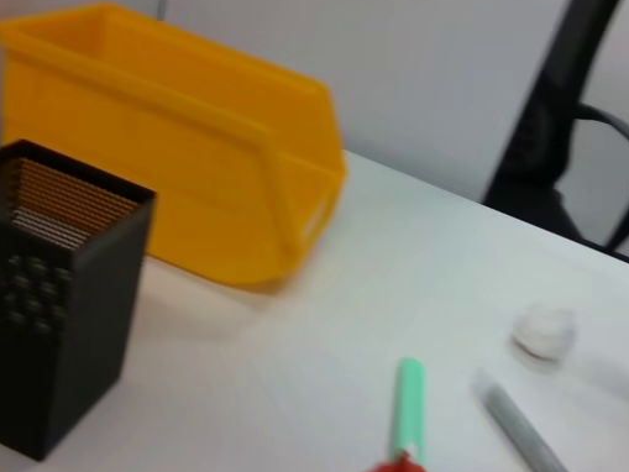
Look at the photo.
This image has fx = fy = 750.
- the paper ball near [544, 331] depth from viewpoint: 21 inches
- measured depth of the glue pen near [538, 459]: 17 inches
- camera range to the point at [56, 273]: 11 inches
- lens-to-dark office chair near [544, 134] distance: 70 inches
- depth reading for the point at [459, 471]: 16 inches
